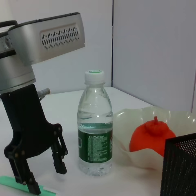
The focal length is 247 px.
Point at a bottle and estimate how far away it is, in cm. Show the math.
Location: (94, 122)
Edge pixels: (95, 70), (95, 175)
Size in pixels = 175 - 70 = 105 px
Actual size ≈ 17.7 cm
Distance from the camera = focal length · actual size / size in pixels = 247 · 17.7 / 105 = 41.6 cm
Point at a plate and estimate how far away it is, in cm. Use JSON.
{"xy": [138, 118], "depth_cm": 55.6}
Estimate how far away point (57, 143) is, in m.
0.373
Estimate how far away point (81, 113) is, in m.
0.400
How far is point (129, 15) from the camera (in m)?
0.798
